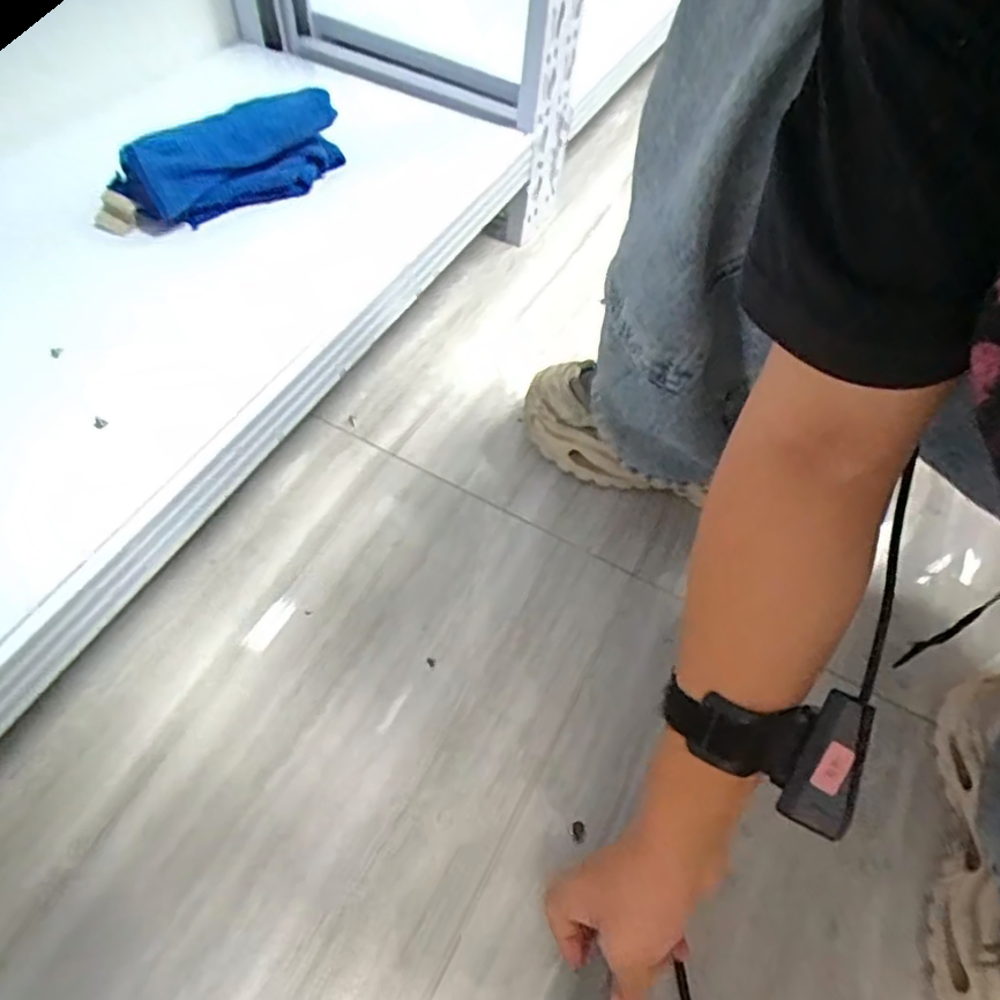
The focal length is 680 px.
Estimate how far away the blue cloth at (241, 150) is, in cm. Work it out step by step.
Opposite edges: (110, 184), (337, 115)
True span ≈ 21.1 cm
Span in the image = sqrt((337 - 110)^2 + (184 - 115)^2) = 237 px
Depth = focal length * true span / span in the image = 680 * 21.1 / 237 = 60.5 cm
